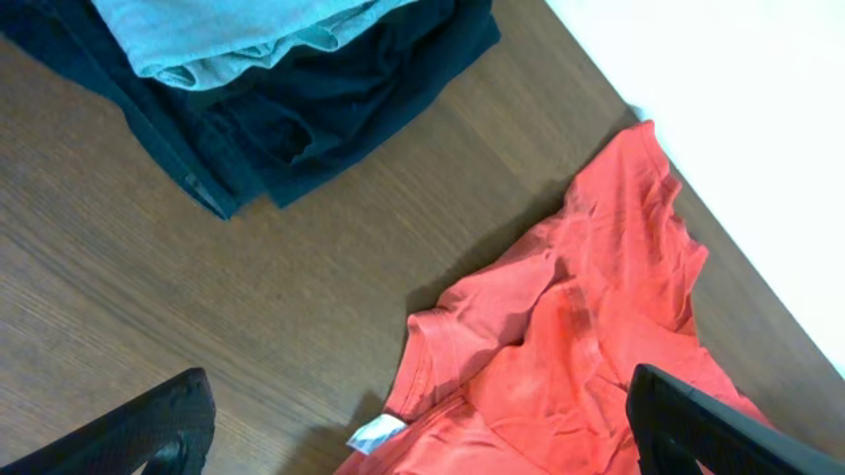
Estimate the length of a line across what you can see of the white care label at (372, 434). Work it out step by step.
Actual size ≈ 3.6 cm
Edge pixels: (354, 448), (395, 418)
Size in the image = √((395 - 354)² + (448 - 418)²) = 51 px
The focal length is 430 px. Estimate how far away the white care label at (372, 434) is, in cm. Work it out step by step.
Depth = focal length · actual size / size in the image = 430 · 3.6 / 51 = 30.4 cm
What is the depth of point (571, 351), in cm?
38.0
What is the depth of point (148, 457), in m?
0.07
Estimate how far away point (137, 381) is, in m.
0.26
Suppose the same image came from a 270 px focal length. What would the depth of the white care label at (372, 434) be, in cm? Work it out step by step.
Depth = focal length · actual size / size in the image = 270 · 3.6 / 51 = 19.1 cm
